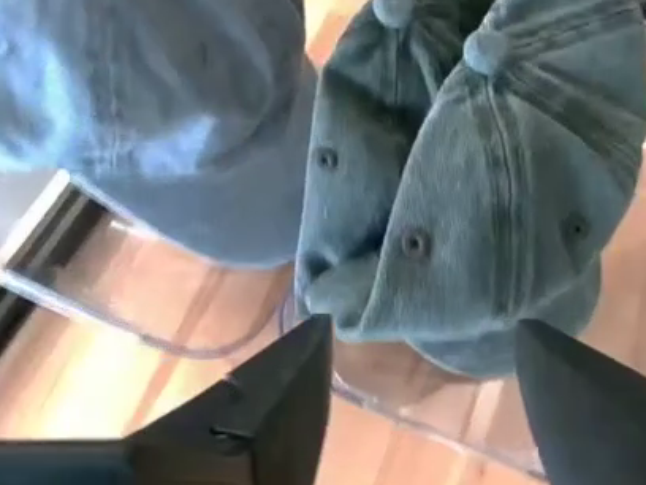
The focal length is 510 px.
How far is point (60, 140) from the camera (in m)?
0.209
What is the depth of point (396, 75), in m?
0.173
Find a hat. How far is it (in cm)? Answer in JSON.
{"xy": [521, 170], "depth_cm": 15.1}
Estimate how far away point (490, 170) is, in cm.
15.1
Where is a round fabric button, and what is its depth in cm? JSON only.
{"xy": [486, 45], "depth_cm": 15.0}
